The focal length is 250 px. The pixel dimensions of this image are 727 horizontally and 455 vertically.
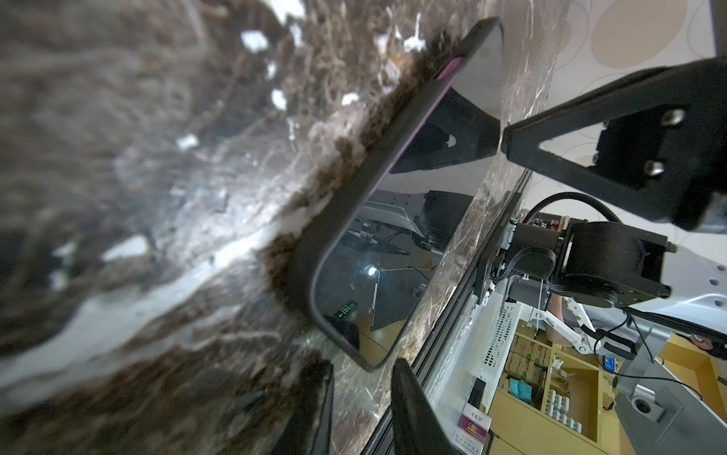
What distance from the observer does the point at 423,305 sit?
17.5cm

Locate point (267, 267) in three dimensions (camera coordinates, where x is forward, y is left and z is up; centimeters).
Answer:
(6.5, 2.3, -1.0)

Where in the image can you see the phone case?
(354, 197)

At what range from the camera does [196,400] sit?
0.190 feet

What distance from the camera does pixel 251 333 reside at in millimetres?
66

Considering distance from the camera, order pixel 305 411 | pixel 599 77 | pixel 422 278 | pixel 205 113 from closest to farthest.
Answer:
1. pixel 205 113
2. pixel 305 411
3. pixel 422 278
4. pixel 599 77

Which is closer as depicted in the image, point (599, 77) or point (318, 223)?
point (318, 223)

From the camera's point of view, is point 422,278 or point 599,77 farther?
point 599,77

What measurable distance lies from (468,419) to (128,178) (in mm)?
676

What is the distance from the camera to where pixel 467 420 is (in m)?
0.530

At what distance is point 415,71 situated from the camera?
0.096 metres

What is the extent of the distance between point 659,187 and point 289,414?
0.625ft

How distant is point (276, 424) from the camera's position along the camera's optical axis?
8.3 cm

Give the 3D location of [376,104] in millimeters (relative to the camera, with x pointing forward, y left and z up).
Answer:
(83, -6, 38)

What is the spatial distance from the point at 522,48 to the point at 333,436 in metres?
0.302

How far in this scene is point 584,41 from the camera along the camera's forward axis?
1.467 feet

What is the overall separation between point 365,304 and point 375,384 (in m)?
0.078

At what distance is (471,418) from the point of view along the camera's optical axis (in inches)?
21.03
